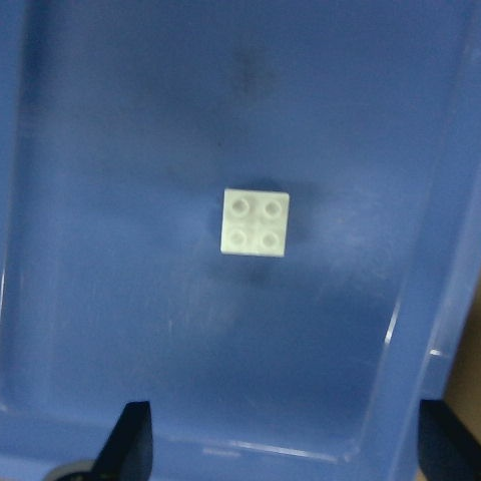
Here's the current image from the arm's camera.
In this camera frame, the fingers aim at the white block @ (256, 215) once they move up.
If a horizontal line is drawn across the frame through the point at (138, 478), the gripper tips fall above it.
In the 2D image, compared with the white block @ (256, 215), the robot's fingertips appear lower.
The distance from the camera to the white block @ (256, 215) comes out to 25.2 centimetres.
